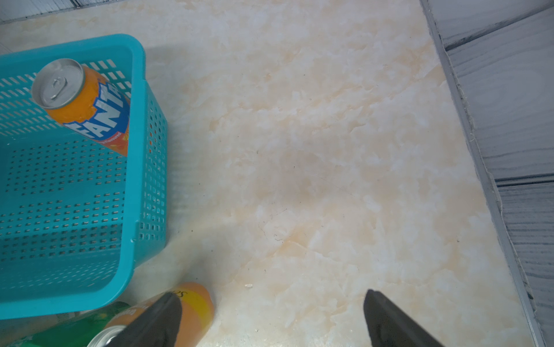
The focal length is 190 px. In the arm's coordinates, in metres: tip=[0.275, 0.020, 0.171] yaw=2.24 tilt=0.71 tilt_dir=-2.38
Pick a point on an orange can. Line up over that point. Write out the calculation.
Orange can: at (74, 93)
Spot straight below the gripper: (284, 258)
Error right in the picture ≈ -0.200 m
Error up in the picture ≈ 0.150 m
Picture right, in the arm's axes = (cos(yaw), sin(yaw)) = (cos(2.24), sin(2.24)) = (-0.620, 0.784)
Picture up, in the arm's axes = (-sin(yaw), cos(yaw)) = (-0.784, -0.620)
Move = error right × picture right + error up × picture up = -0.200 × (-0.620, 0.784) + 0.150 × (-0.784, -0.620) = (0.006, -0.250) m
New position = tip + move = (0.275, 0.020) + (0.006, -0.250) = (0.281, -0.230) m
Distance to move = √(0.006² + (-0.250)²) = 0.250 m
Lined up to begin with (within 0.02 m)? 0.250 ≥ 0.02, so no
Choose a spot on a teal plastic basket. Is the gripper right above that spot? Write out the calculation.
Teal plastic basket: at (83, 199)
Spot straight below the gripper: (284, 258)
Error right in the picture ≈ -0.301 m
Error up in the picture ≈ 0.075 m
Picture right, in the arm's axes = (cos(yaw), sin(yaw)) = (cos(2.24), sin(2.24)) = (-0.620, 0.784)
Picture up, in the arm's axes = (-sin(yaw), cos(yaw)) = (-0.784, -0.620)
Move = error right × picture right + error up × picture up = -0.301 × (-0.620, 0.784) + 0.075 × (-0.784, -0.620) = (0.128, -0.282) m
New position = tip + move = (0.275, 0.020) + (0.128, -0.282) = (0.403, -0.262) m
Distance to move = √(0.128² + (-0.282)²) = 0.310 m
Lined up (within 0.02 m)? 0.310 ≥ 0.02, so no
